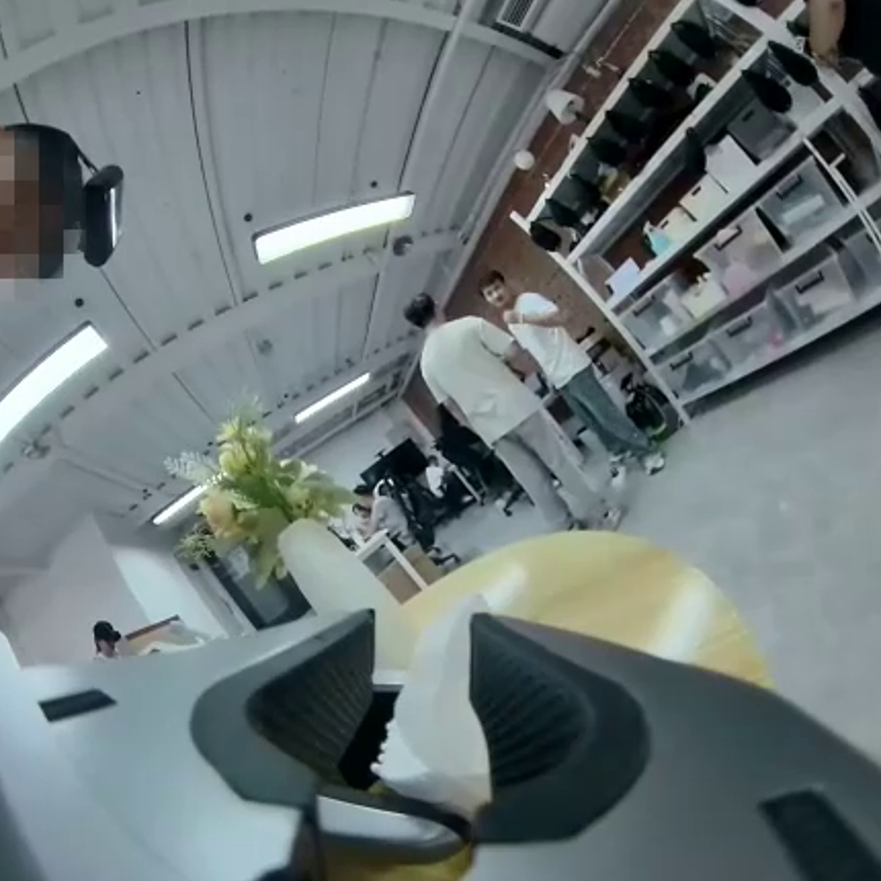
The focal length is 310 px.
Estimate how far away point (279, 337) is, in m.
2.869
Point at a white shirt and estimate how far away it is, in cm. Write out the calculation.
Position in the image: (459, 365)
Opposite edges: (444, 324), (514, 428)
Apparent span = √((514 − 444)² + (428 − 324)²) = 125 px
True span ≈ 71.3 cm
Depth = focal length × true span ÷ apparent span = 310 × 71.3 ÷ 125 = 176.8 cm
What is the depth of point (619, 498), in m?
1.820
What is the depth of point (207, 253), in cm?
155.8
